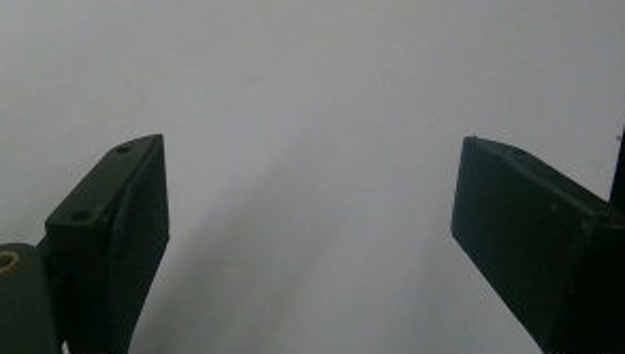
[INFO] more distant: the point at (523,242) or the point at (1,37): The point at (1,37)
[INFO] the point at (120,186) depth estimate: 0.074 metres
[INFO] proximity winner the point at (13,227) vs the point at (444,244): The point at (13,227)
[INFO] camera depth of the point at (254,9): 0.174 metres
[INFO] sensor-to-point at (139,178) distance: 0.079 metres
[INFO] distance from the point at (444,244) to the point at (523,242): 0.068 metres
